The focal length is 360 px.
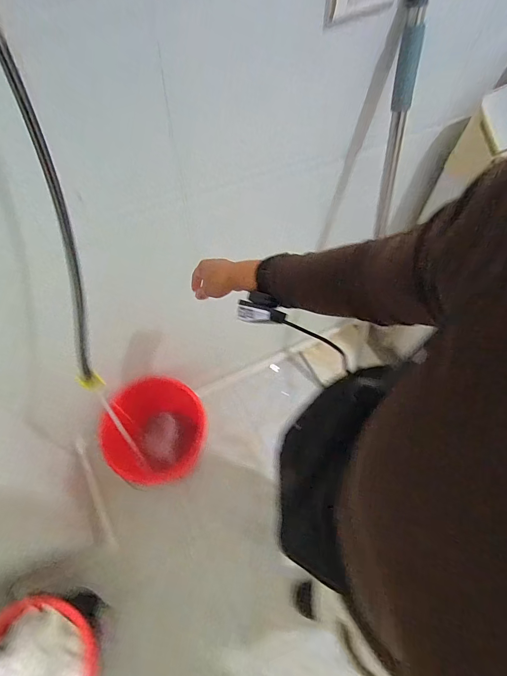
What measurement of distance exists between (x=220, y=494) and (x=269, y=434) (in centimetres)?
27.1

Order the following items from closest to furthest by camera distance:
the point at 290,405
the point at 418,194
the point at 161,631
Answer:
1. the point at 418,194
2. the point at 161,631
3. the point at 290,405

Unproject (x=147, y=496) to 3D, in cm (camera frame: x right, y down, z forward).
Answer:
(-35.9, 53.4, 115.4)

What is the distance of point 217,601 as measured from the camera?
106.0cm

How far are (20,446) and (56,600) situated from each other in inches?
16.54

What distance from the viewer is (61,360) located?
37.57 inches

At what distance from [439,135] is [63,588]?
1.49 m

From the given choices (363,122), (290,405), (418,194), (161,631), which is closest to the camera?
(363,122)

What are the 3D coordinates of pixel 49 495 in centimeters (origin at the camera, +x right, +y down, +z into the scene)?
(-62.3, 48.2, 102.8)

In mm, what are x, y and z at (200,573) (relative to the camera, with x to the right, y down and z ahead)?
(-171, 749, 1093)

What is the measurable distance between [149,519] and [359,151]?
1.20m

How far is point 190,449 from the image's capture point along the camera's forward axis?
1.18 m

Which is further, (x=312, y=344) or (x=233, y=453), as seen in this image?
(x=312, y=344)

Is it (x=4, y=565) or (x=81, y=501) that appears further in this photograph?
(x=81, y=501)

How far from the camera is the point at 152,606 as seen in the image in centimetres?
102.1

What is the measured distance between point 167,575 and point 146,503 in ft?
0.73

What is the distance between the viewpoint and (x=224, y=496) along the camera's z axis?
1197mm

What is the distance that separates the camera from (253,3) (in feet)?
1.67

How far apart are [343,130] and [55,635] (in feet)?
4.16

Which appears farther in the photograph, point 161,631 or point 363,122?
point 161,631

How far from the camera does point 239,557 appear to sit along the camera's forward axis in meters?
1.13

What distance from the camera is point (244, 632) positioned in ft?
3.36

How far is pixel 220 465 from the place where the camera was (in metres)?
1.22
